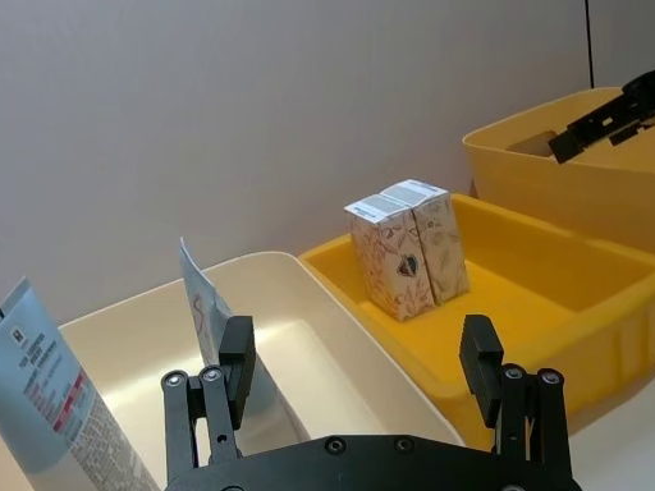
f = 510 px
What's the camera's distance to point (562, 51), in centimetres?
Approx. 53 centimetres
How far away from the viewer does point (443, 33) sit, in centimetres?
Approx. 48 centimetres
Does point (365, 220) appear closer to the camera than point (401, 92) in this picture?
Yes
